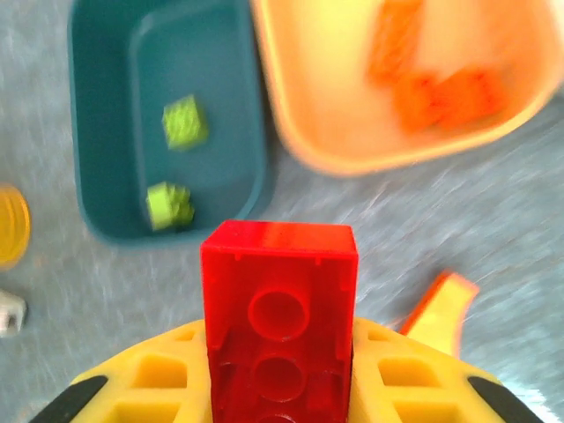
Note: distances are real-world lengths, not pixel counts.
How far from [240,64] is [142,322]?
0.853ft

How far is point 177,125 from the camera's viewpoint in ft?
1.005

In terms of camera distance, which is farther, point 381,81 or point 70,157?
point 70,157

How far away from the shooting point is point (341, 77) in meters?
0.284

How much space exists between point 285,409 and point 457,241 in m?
0.229

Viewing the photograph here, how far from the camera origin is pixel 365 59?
10.98 inches

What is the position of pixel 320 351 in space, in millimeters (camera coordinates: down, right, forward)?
(26, 6, 61)

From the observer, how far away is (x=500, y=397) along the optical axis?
0.056m

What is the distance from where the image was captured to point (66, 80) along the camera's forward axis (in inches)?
14.97

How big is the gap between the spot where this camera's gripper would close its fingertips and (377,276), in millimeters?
190

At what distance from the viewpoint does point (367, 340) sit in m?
0.077

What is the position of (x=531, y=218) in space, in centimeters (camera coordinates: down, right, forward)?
(0.7, 17.4, 24.0)

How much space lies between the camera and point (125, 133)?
1.077 feet

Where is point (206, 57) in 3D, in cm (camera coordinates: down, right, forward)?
(-14.3, -7.5, 32.5)

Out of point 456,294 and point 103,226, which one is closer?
point 456,294

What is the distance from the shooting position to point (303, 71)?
28.8cm

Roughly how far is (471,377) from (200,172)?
287 millimetres

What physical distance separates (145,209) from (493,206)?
29.5 centimetres

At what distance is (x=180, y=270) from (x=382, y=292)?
0.182 m

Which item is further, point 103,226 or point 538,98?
point 103,226

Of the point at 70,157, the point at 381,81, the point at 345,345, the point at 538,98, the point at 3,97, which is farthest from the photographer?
the point at 3,97

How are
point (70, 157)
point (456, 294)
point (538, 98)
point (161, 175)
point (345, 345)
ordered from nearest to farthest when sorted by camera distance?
point (345, 345) → point (538, 98) → point (456, 294) → point (161, 175) → point (70, 157)

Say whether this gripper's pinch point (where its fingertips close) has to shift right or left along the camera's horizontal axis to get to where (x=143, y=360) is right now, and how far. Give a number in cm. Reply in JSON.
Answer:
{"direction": "left", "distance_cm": 2.8}

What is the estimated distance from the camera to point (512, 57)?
0.227 metres

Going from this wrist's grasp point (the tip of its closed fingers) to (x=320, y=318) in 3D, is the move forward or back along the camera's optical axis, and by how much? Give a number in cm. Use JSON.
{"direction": "back", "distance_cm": 3.3}

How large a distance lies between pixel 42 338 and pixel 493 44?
499 mm

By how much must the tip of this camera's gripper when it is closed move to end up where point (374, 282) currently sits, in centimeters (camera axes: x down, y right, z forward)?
(2.3, 6.9, 17.6)
